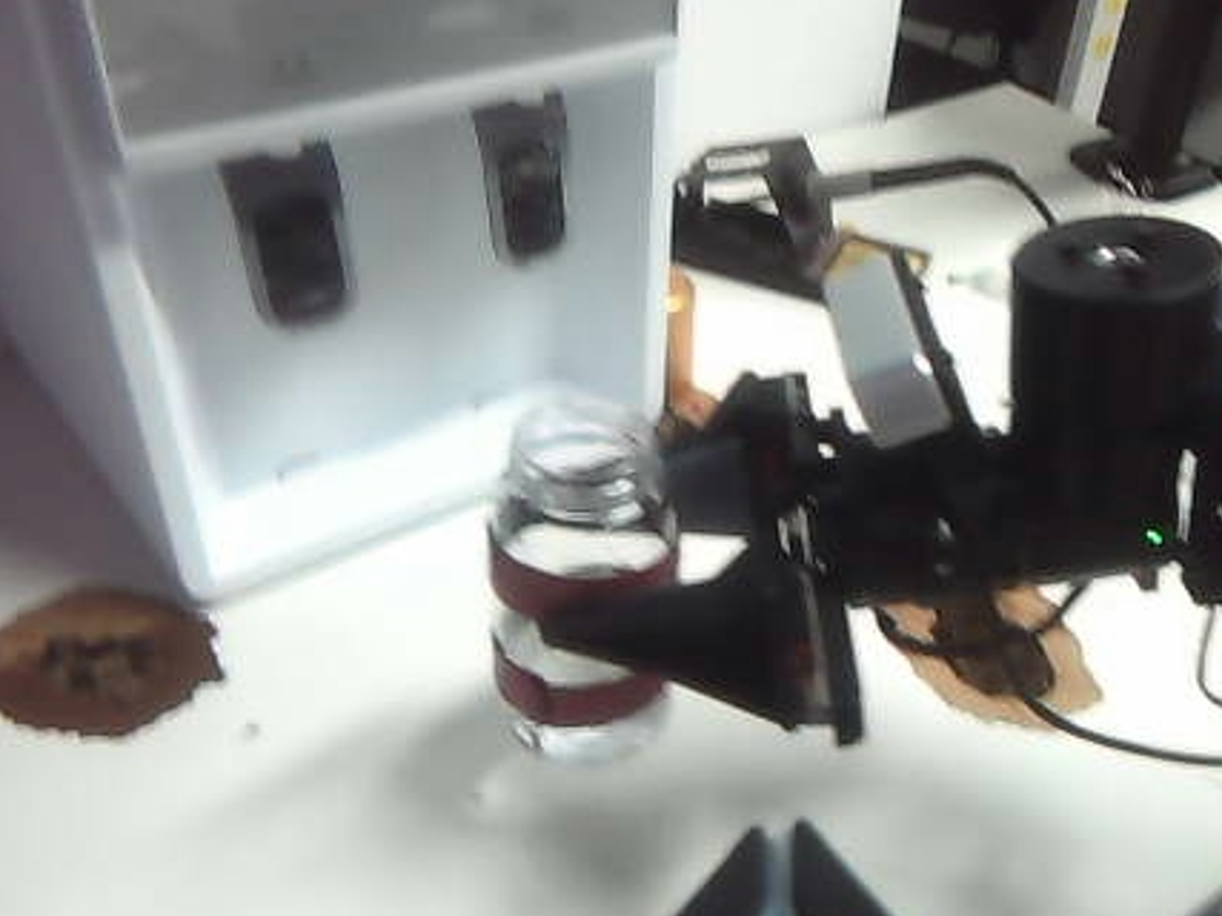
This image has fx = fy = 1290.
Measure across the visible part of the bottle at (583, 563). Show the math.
Real span ≈ 13.1 cm
Edges: (583, 399), (583, 759)
Span in the image = 759 - 399 = 360 px
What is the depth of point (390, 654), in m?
0.570
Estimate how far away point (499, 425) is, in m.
0.666
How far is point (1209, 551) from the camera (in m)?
0.382
